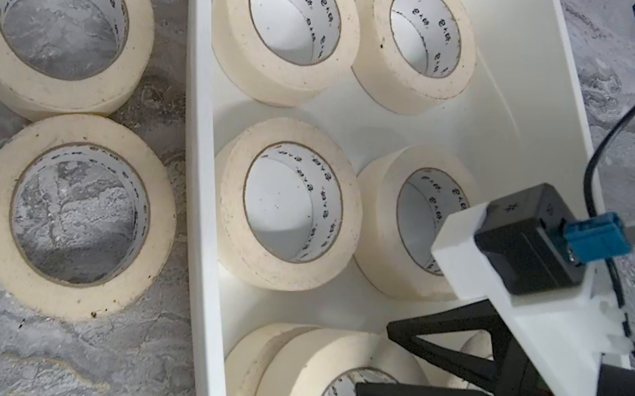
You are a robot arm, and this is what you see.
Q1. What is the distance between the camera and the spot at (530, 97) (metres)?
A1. 0.45 metres

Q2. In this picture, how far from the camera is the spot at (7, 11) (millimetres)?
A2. 263 millimetres

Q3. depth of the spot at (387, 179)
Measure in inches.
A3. 15 inches

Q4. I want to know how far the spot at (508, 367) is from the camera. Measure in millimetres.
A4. 266 millimetres

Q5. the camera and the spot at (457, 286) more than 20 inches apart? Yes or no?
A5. No

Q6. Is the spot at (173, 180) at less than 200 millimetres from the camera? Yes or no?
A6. No

